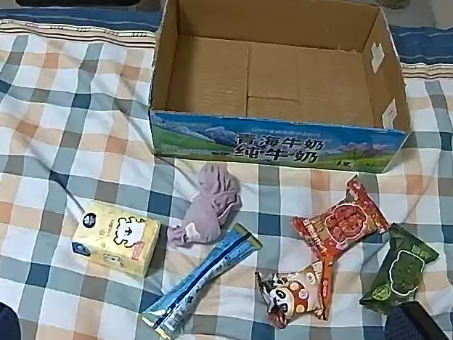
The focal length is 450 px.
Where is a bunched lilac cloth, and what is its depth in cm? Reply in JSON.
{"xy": [208, 208], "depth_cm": 53.4}
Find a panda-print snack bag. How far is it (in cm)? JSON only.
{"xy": [295, 295], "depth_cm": 48.9}
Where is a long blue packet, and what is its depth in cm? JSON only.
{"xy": [201, 284], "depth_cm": 51.2}
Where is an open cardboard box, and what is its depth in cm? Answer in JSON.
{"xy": [277, 73], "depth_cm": 68.4}
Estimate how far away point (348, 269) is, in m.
0.542
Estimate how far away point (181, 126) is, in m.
0.539
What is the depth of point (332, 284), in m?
0.530
